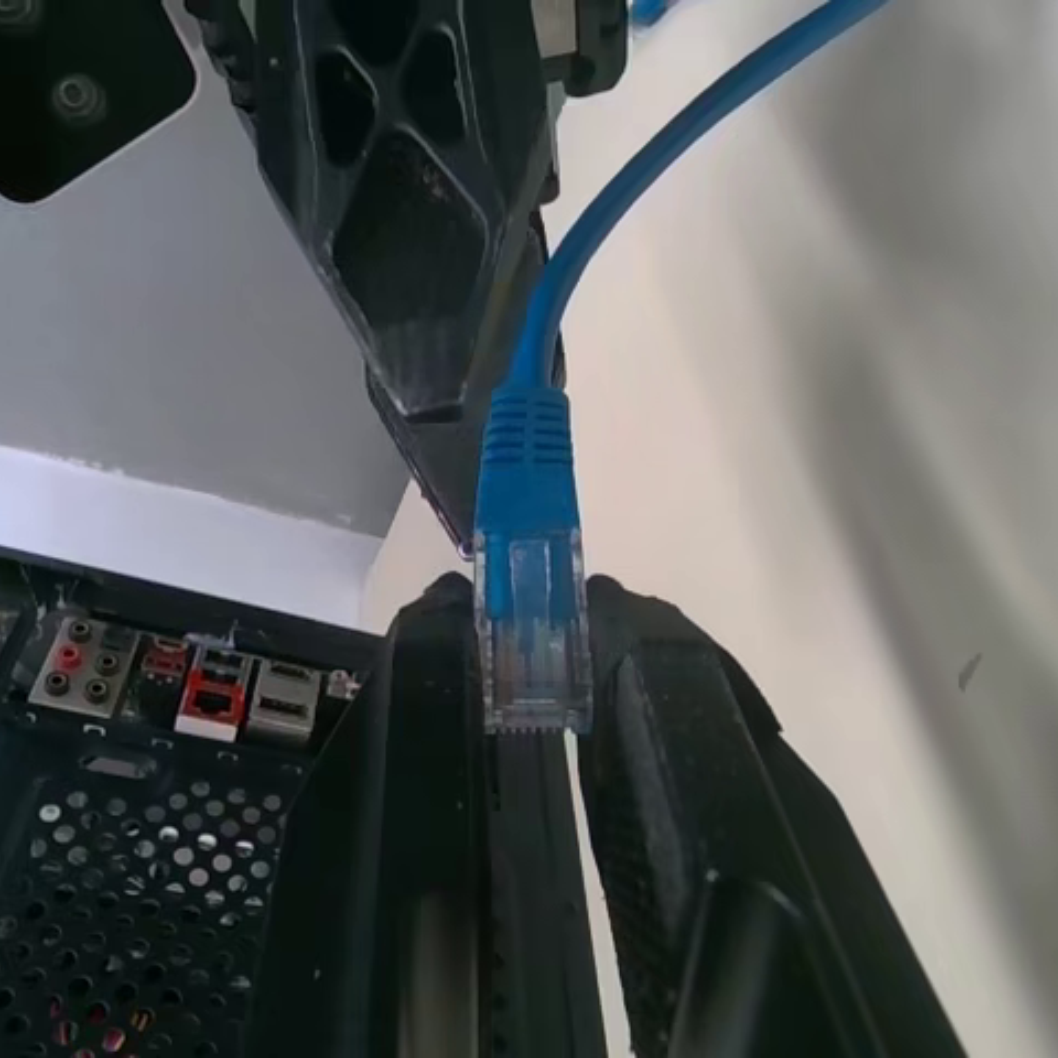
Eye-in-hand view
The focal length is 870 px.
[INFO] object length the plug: 4 centimeters
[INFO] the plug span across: 1 centimeter
